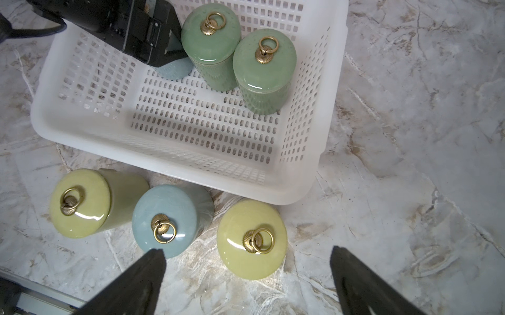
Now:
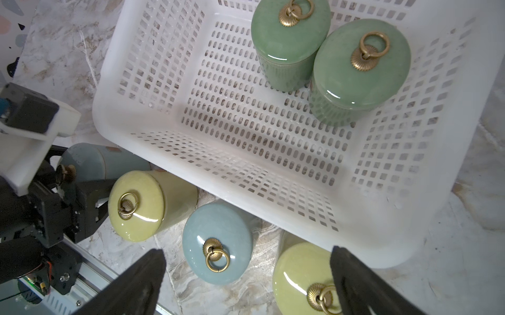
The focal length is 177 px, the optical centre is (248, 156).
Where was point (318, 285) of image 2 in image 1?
[250, 232]
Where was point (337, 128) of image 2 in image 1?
[267, 116]
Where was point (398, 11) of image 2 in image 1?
[293, 25]
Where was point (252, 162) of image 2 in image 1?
[199, 152]
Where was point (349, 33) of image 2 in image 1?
[252, 38]
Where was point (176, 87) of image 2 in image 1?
[122, 94]
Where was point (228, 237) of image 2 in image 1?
[174, 210]
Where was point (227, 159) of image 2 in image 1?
[174, 150]
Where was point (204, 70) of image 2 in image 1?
[150, 79]
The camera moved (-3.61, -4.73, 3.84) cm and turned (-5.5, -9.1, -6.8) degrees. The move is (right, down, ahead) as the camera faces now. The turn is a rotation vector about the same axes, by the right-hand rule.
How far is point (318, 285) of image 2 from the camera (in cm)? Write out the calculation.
In image 1: (250, 232)
Lens distortion: small, but non-square pixels can throw off triangulation
Estimated depth ≈ 15.5 cm
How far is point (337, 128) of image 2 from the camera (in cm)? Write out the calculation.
In image 1: (267, 116)
Lens distortion: small
Without the rotation = (267, 116) rotated by (5.5, 9.1, 6.8) degrees = (303, 100)
Parallax in x = 303 - 337 = -34 px
Pixels from centre = 303 - 248 = 55 px
Depth = (focal length * move right - pixels from centre * move ahead) / parallax = (177 * (-3.61) - 55 * 3.84) / (-34) = (-638.97 - 211.2) / (-34) = -850.17 / (-34) = 25.0 cm
